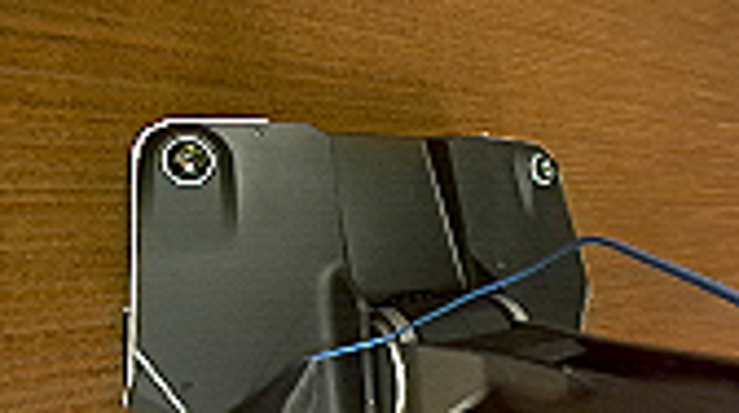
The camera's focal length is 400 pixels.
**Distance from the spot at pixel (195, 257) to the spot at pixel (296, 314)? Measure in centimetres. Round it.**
13 centimetres

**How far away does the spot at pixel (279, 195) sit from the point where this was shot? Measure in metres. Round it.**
0.48 metres

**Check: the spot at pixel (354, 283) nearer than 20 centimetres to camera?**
No

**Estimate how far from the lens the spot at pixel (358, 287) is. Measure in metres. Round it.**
0.50 metres

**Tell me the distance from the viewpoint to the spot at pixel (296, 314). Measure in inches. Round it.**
18 inches

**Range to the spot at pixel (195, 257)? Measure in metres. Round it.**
0.43 metres

